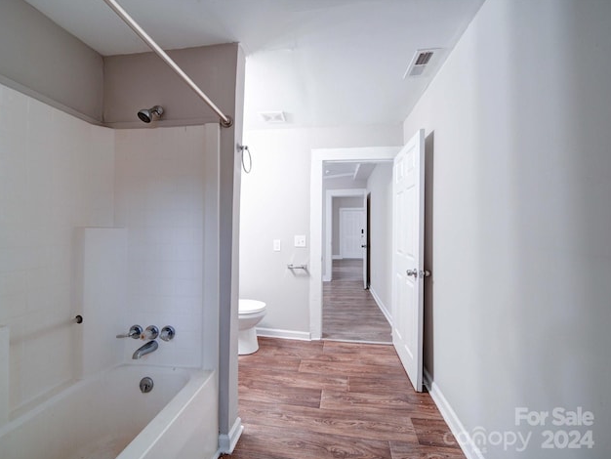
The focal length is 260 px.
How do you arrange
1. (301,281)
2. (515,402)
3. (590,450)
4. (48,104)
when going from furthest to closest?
(301,281)
(48,104)
(515,402)
(590,450)

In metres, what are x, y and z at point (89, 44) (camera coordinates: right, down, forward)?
(-1.29, -1.10, 1.53)

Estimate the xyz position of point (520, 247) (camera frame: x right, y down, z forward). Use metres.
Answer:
(0.86, 0.07, 1.03)

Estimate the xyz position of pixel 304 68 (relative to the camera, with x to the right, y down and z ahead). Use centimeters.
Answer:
(-1, -112, 180)

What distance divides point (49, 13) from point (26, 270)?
4.23 feet

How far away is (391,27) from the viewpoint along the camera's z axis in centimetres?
143

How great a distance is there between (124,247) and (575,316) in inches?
81.8

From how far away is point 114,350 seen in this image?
1.50m

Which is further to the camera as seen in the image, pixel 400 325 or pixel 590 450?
pixel 400 325

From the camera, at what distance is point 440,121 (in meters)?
1.78

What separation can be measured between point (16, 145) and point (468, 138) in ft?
7.19

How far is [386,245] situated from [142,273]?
314 cm

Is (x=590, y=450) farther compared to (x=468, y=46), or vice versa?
(x=468, y=46)

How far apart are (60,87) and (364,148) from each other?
2.36 meters

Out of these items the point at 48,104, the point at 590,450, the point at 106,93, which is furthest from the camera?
the point at 106,93

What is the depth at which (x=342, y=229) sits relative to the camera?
8.71 m

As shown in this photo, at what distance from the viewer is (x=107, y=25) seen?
140 centimetres

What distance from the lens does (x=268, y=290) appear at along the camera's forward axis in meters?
2.87

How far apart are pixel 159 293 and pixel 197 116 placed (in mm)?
1074

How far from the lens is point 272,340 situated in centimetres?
278

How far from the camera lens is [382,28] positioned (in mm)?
1437

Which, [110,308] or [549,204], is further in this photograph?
[110,308]

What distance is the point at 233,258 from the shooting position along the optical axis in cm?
149
